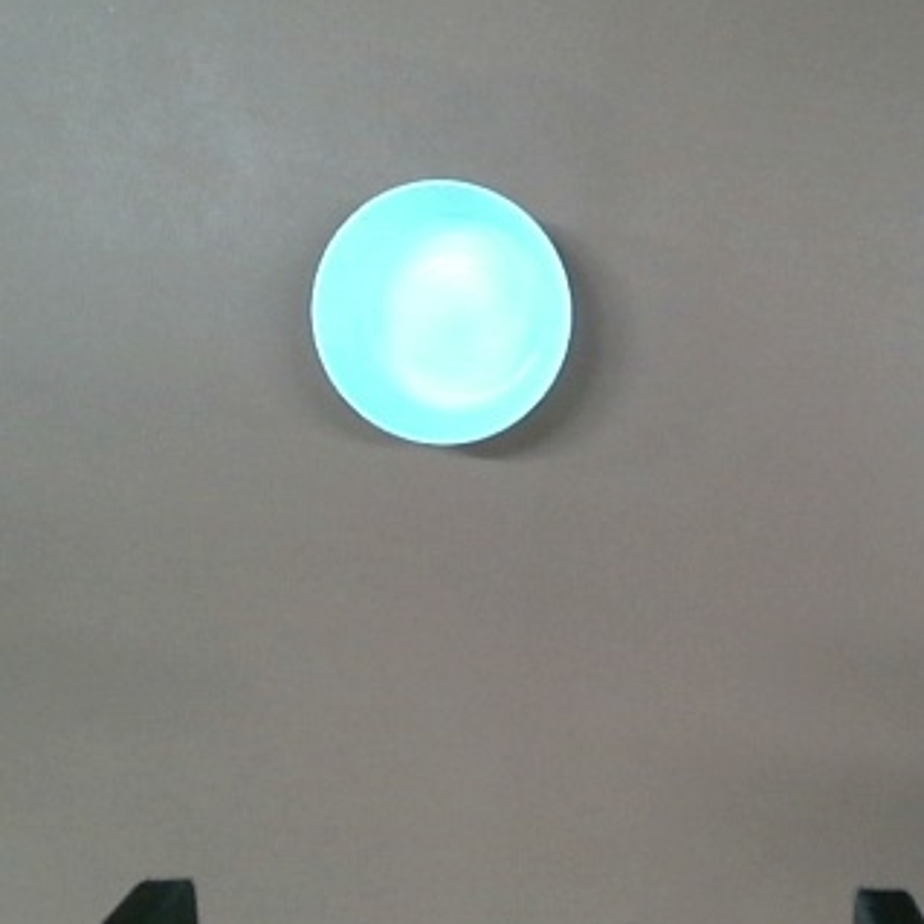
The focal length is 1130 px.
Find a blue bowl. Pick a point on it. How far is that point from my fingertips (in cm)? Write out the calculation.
Where the fingertips would meet: pixel (536, 913), depth ≈ 16.4 cm
Blue bowl: pixel (444, 314), depth ≈ 54.7 cm
Forward = object depth - fingertip depth = 54.7 - 16.4 = 38.3 cm
Right of the fingertips ≈ -7.0 cm
Down from the fingertips ≈ -15.3 cm
Distance = √(forward² + right² + down²) = √(38.3² + (-7.0)² + (-15.3)²) = 41.8 cm
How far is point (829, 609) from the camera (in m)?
0.561
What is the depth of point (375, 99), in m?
0.541
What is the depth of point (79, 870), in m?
0.588
